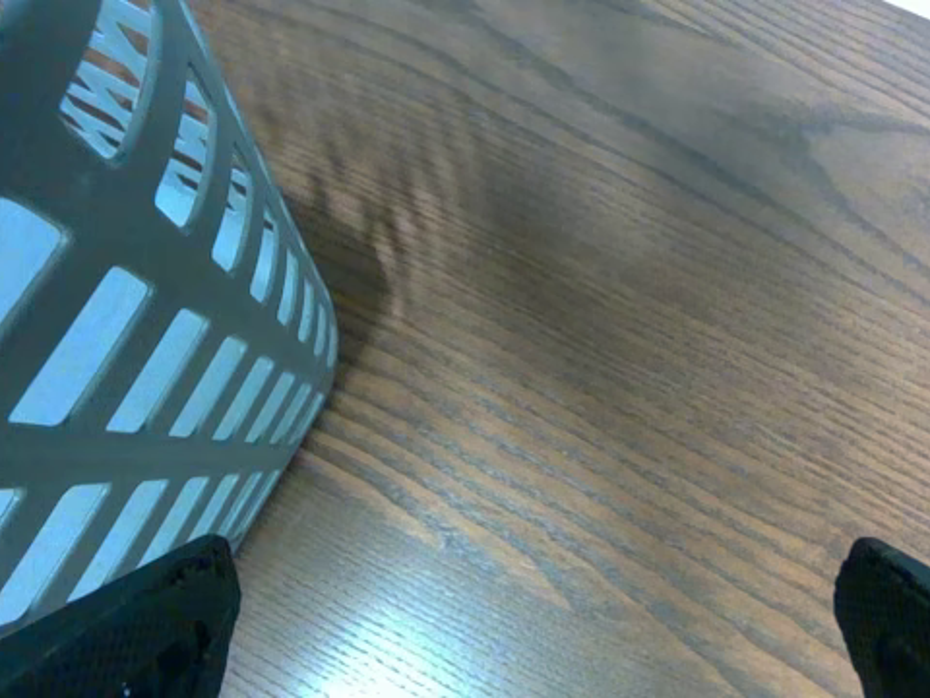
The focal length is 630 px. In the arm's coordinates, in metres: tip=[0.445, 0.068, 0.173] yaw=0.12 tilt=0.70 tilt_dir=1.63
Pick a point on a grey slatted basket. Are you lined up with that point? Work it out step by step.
Grey slatted basket: pixel (124, 326)
Spot straight below the gripper: (508, 532)
Gap right in the image ≈ -0.064 m
Gap up in the image ≈ 0.036 m
Image right, in the arm's axes = (cos(yaw), sin(yaw)) = (cos(0.12), sin(0.12)) = (0.993, 0.120)
Image up, in the arm's axes = (-sin(yaw), cos(yaw)) = (-0.120, 0.993)
Move = gap right * image right + gap up * image up = -0.064 * (0.993, 0.120) + 0.036 * (-0.120, 0.993) = (-0.068, 0.028) m
New position = tip + move = (0.445, 0.068) + (-0.068, 0.028) = (0.377, 0.096) m
Length of the move = sqrt((-0.068)^2 + 0.028^2) = 0.074 m
Lined up (within 0.02 m)? 0.074 >= 0.02, so no
